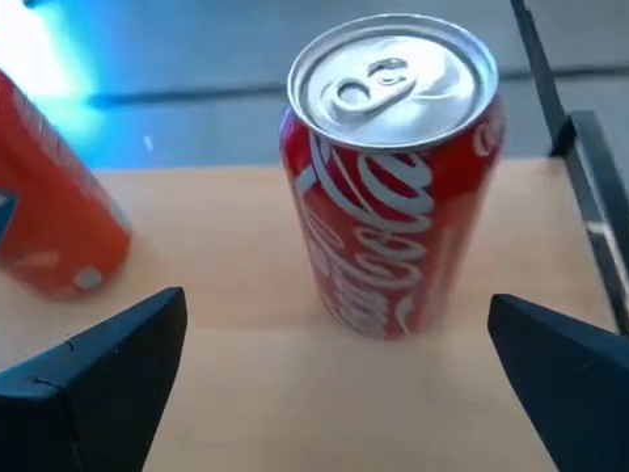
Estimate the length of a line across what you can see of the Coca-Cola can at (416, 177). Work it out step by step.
Real span ~ 5.7 cm
Endpoints: (287, 177), (489, 177)
Apparent span = 489 - 287 = 202 px
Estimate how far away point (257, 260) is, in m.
0.232
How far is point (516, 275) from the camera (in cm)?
20.9
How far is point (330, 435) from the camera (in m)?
0.181
